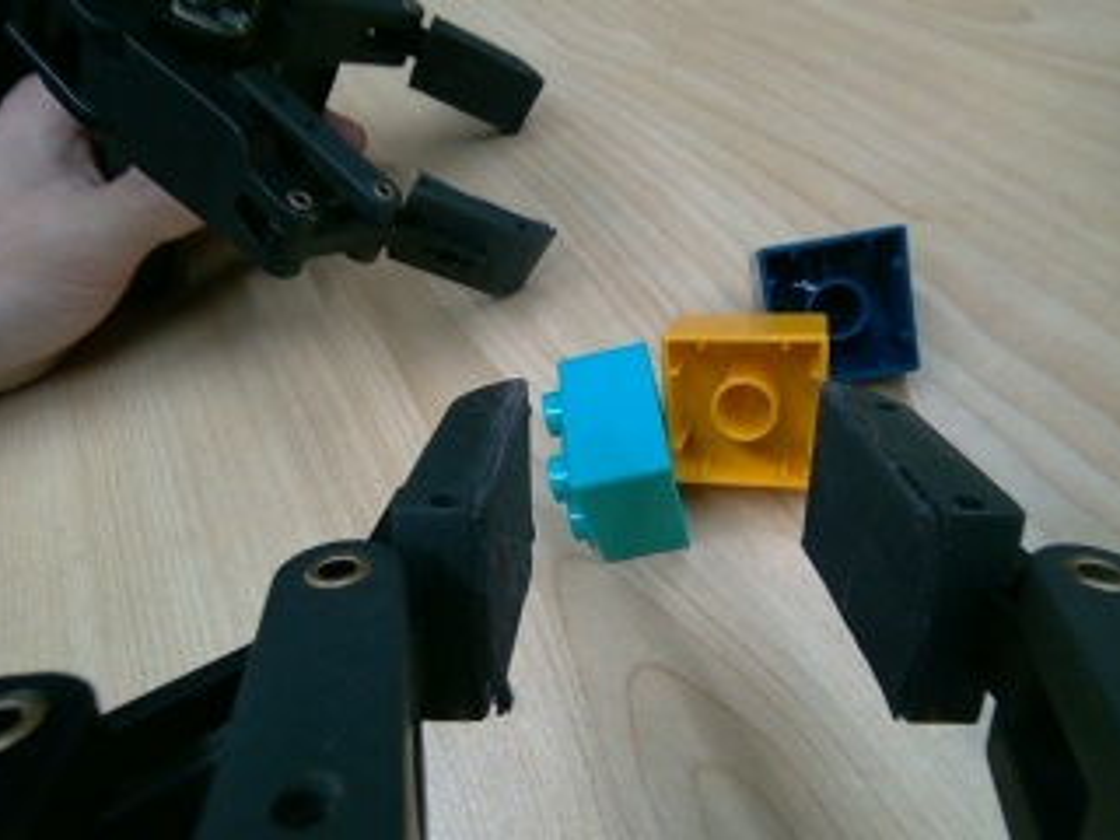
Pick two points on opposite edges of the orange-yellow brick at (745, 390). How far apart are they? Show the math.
Actual size ≈ 3.4 cm
Opposite edges: (745, 316), (745, 484)
Size in the image = 484 − 316 = 168 px
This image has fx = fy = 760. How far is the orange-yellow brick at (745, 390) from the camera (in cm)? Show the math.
Distance = focal length × actual size ÷ size in the image = 760 × 3.4 ÷ 168 = 15.4 cm
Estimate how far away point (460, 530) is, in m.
0.075
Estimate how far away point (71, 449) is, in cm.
21.6
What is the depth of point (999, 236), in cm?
19.5
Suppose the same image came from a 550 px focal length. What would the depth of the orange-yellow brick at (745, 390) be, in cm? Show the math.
Distance = focal length × actual size ÷ size in the image = 550 × 3.4 ÷ 168 = 11.1 cm
